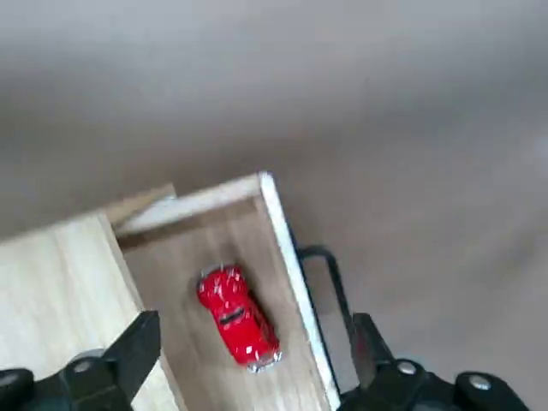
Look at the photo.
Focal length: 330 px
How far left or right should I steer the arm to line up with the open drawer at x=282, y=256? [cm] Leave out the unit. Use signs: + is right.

1.3

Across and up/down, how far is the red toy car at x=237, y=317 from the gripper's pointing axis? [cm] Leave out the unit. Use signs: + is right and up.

[-3.1, -7.3]

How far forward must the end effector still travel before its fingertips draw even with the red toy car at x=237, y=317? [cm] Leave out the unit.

15.5

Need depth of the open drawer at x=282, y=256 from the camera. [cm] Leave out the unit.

29.5

